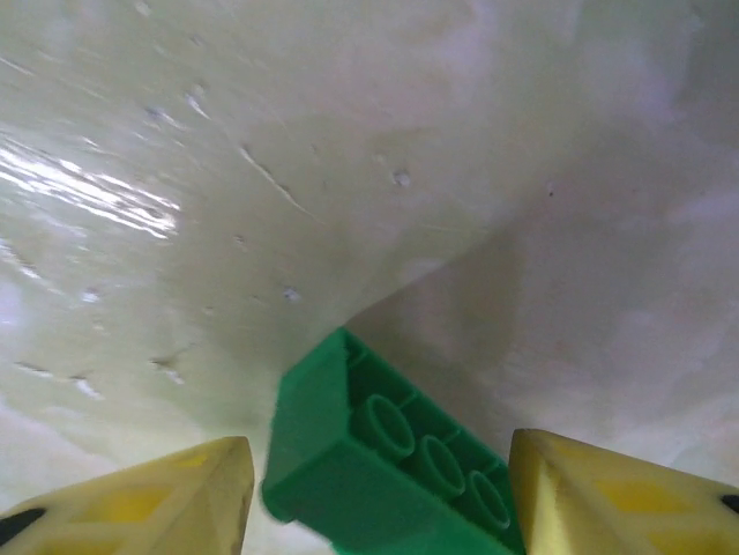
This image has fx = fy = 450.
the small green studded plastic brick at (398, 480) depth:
2.7 in
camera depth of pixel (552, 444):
3.2 in
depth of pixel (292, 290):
3.5 in
